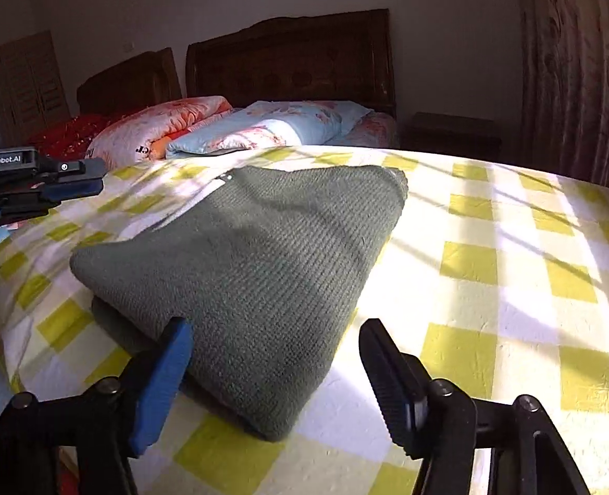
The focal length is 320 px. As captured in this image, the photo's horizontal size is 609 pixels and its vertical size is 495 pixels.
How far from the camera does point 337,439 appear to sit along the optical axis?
6.14 inches

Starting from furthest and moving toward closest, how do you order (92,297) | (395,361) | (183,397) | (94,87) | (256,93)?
1. (94,87)
2. (256,93)
3. (92,297)
4. (183,397)
5. (395,361)

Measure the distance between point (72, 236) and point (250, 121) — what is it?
37.58 inches

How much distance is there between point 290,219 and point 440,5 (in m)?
1.76

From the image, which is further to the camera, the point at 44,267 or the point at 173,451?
the point at 44,267

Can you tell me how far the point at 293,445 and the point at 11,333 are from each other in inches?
12.86

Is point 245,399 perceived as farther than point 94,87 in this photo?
No

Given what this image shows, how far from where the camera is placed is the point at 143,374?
7.8 centimetres

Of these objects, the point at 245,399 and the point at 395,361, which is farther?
the point at 245,399

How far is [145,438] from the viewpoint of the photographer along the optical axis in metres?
0.06

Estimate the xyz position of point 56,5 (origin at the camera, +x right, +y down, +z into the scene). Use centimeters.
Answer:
(-302.8, -305.5, 219.8)

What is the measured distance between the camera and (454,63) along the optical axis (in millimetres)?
1387

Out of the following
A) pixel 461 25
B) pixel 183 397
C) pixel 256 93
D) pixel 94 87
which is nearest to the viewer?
pixel 183 397

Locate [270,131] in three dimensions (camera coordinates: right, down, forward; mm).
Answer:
(-109, -383, 1007)

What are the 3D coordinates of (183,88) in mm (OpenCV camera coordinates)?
(-970, -1303, 2246)

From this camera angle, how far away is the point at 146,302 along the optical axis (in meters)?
0.18

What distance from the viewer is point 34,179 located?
176mm

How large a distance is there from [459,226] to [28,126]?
14.584 feet

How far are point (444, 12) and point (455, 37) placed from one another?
0.15m

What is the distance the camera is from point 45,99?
2711mm

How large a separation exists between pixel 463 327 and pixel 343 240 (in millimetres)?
109

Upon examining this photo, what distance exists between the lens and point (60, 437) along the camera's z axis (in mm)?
53

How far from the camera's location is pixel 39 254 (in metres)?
0.36
